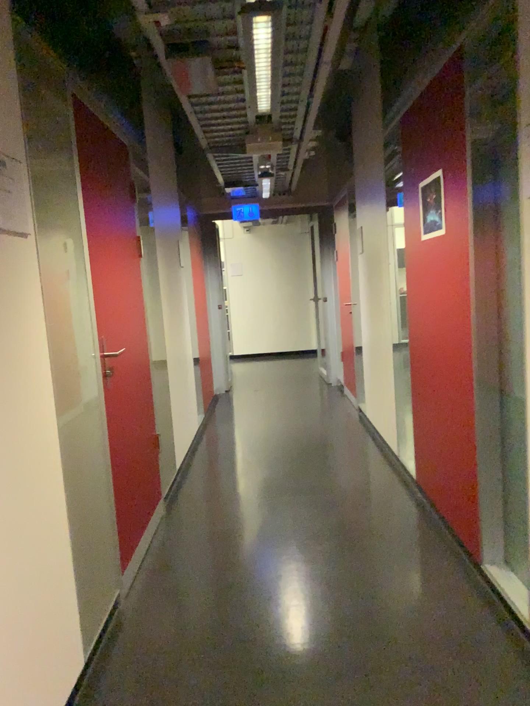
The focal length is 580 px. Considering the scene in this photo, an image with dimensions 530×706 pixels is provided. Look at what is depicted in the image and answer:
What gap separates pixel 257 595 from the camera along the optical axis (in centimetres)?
243

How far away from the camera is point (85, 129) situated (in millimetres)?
2436

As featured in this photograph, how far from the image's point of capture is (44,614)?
165cm

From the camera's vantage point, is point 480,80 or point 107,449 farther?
point 107,449

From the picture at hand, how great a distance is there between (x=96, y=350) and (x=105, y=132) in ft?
3.53

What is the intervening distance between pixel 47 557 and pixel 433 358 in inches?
77.4

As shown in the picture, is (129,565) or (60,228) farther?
(129,565)

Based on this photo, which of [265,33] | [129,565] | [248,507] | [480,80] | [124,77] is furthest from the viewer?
[124,77]

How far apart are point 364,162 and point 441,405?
224 centimetres

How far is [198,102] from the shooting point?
3.24 m

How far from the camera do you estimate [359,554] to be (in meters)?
2.74

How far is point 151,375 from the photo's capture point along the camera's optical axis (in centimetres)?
343

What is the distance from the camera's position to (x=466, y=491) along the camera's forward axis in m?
2.50

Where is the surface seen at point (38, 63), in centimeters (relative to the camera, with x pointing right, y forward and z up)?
(-77, 199, 96)

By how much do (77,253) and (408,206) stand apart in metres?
1.80

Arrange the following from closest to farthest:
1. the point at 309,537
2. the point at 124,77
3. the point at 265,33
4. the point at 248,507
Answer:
the point at 265,33, the point at 309,537, the point at 248,507, the point at 124,77

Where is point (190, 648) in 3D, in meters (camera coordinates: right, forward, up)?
(-0.27, 2.12, -1.10)

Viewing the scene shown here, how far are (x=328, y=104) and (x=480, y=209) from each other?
5.59 ft

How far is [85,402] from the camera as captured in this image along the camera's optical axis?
215 cm

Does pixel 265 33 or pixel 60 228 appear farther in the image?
pixel 265 33

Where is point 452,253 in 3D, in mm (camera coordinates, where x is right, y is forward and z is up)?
(803, 2479, 389)

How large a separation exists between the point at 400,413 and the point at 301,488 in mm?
844

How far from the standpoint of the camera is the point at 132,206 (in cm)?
319
